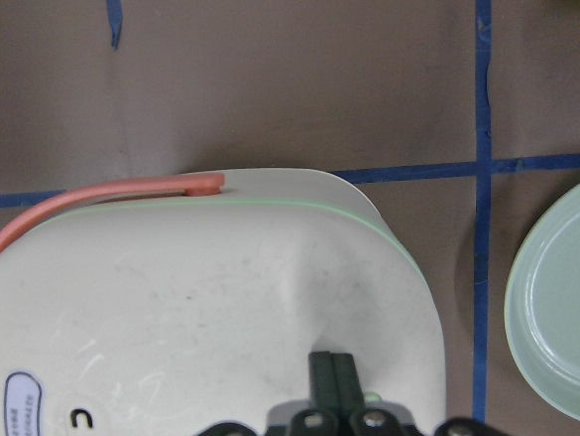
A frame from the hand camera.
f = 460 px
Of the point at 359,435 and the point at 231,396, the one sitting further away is the point at 231,396.
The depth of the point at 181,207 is 16.8 cm.
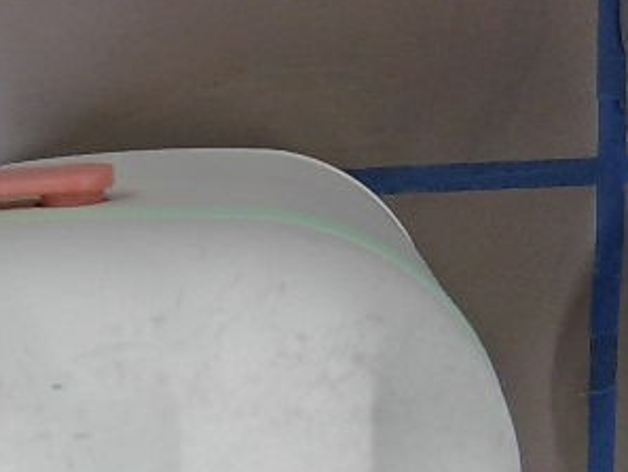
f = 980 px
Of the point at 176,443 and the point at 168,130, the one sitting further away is the point at 168,130.
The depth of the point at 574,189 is 35.4 cm.
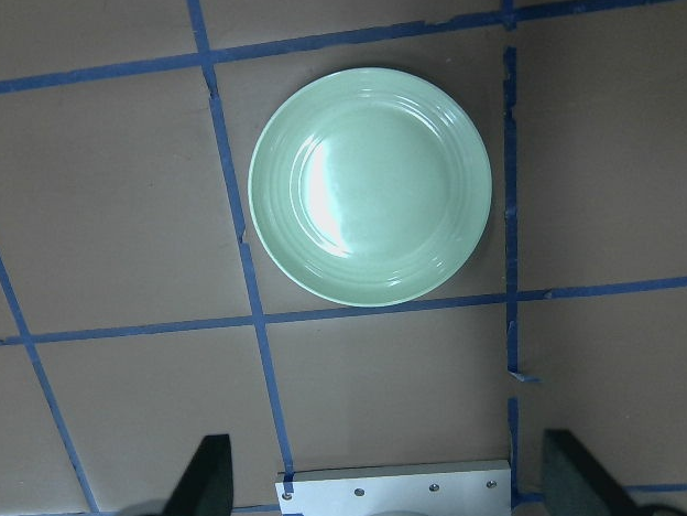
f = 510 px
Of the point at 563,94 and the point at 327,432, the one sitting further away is the point at 327,432.
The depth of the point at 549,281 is 46.1 cm.
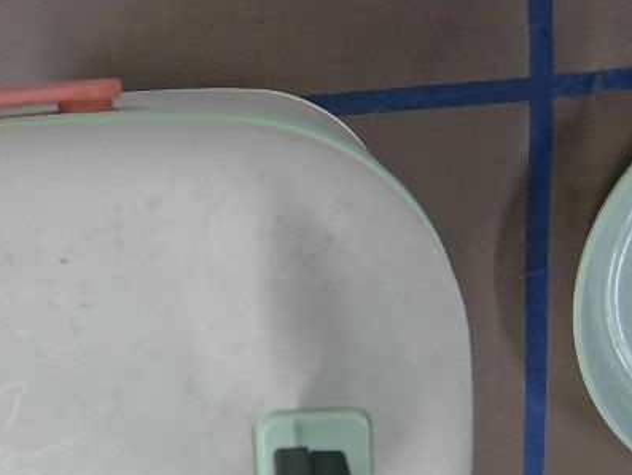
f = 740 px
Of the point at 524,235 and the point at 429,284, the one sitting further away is the point at 524,235.
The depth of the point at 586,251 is 32.1 cm.
